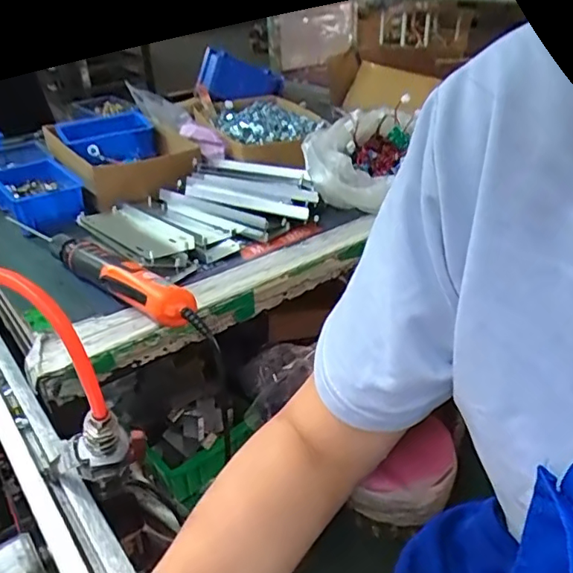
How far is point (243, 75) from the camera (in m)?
1.089
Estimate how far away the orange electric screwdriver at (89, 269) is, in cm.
62.8
